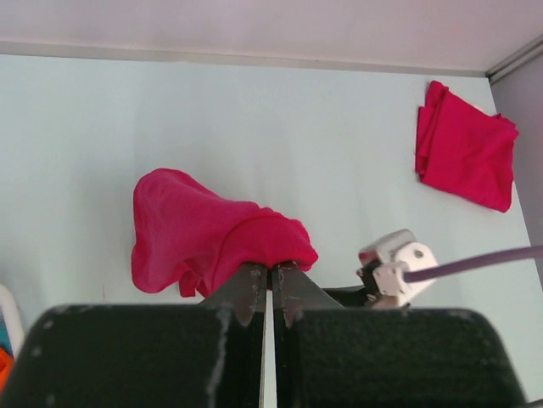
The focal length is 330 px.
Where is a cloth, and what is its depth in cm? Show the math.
Pixel: (464, 144)
Edge pixels: (417, 128), (512, 162)
Apparent span = √((512 - 417)² + (162 - 128)²) = 101 px
Real span ≈ 22.0 cm
Distance = focal length · real span / apparent span = 330 · 22.0 / 101 = 71.9 cm
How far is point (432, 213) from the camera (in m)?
0.671
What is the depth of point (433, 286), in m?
0.637
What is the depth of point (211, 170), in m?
0.568
